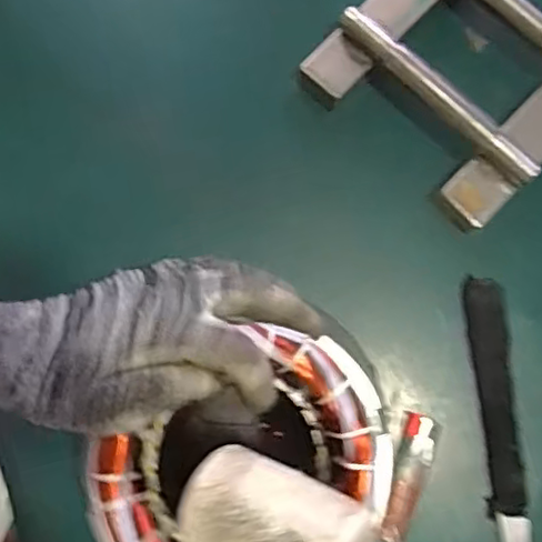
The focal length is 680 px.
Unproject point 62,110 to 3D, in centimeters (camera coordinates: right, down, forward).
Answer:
(-16.3, -12.5, 51.7)

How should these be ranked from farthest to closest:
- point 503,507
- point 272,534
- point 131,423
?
point 503,507
point 131,423
point 272,534

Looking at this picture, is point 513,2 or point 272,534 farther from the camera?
point 513,2

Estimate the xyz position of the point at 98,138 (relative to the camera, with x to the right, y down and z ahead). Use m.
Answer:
(-0.135, -0.103, 0.518)

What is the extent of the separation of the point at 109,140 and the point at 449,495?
0.36 m

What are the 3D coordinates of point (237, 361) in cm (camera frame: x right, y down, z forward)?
(-1.5, 4.0, 30.8)

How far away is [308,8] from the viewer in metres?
0.52

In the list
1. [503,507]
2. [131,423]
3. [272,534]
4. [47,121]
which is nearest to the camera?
[272,534]

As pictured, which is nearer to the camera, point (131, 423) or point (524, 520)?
point (131, 423)

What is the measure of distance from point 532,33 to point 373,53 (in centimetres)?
11.9

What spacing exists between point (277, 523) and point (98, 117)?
0.36 metres

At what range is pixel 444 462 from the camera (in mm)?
480

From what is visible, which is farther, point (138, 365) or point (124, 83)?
point (124, 83)

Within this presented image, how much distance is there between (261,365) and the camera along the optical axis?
0.31m

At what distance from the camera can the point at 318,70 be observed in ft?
1.62

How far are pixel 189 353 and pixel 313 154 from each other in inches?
9.99

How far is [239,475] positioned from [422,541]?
9.85 inches

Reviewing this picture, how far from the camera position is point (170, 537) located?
0.34m

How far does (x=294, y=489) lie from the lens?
0.27 m

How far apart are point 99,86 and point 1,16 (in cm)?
9.8

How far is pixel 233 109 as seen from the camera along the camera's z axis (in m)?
0.52

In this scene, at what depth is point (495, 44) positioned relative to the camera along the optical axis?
1.721ft

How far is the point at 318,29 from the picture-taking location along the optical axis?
1.684ft
